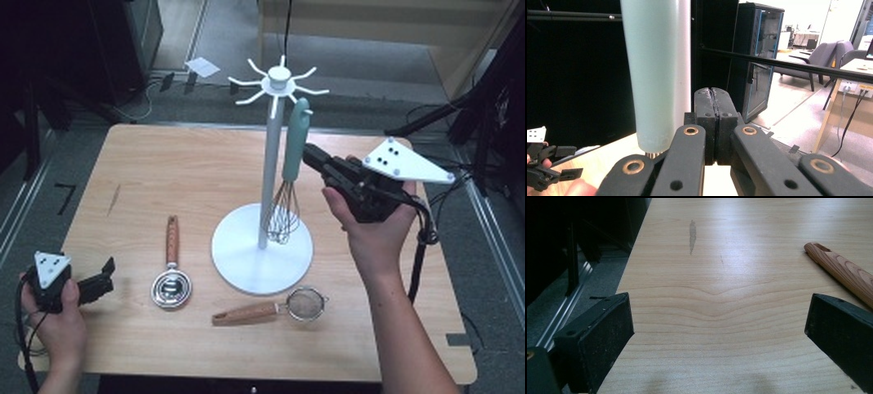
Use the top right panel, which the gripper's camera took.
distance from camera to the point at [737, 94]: 5 ft
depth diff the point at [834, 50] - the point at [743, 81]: 4 ft
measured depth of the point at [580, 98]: 3 ft
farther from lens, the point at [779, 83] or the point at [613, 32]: the point at [779, 83]
